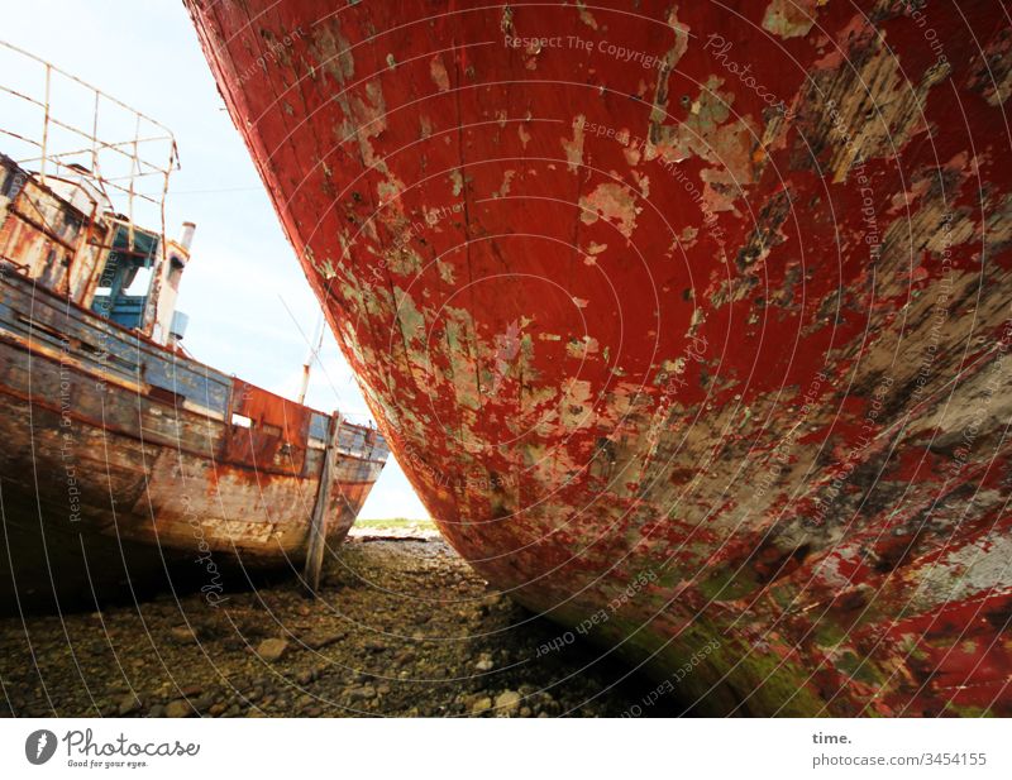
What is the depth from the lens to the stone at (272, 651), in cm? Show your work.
Opposite edges: (256, 649), (288, 649)
Actual size across the view ~ 26.7 cm
Size in the image = 288 - 256 = 32 px
Focal length ~ 430 px
Depth = focal length * actual size / size in the image = 430 * 26.7 / 32 = 358.8 cm
